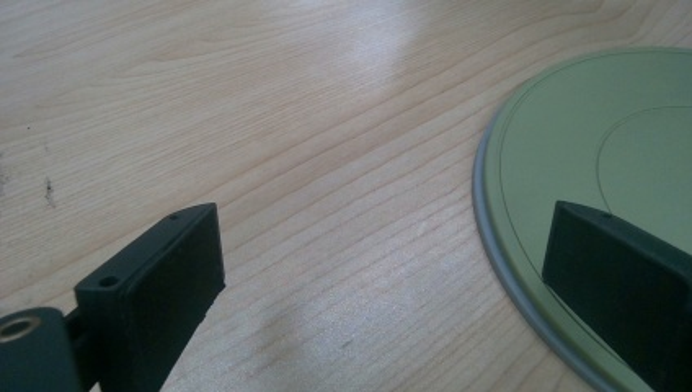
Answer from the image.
Could you work out the distance between the point at x=446, y=80 and the point at x=661, y=211?
A. 15.7 centimeters
B. 24.1 centimeters
C. 10.2 centimeters
D. 6.6 centimeters
C.
what is distance of the point at x=54, y=263 to the camera
A. 13.9 centimeters
B. 9.8 centimeters
C. 19.7 centimeters
D. 7.0 centimeters
A.
Distance from camera: which is greater, the point at x=359, y=273 or the point at x=142, y=263?
A. the point at x=359, y=273
B. the point at x=142, y=263
A.
What's the camera's distance to the point at x=193, y=41?
A. 12.5 centimeters
B. 20.6 centimeters
B.
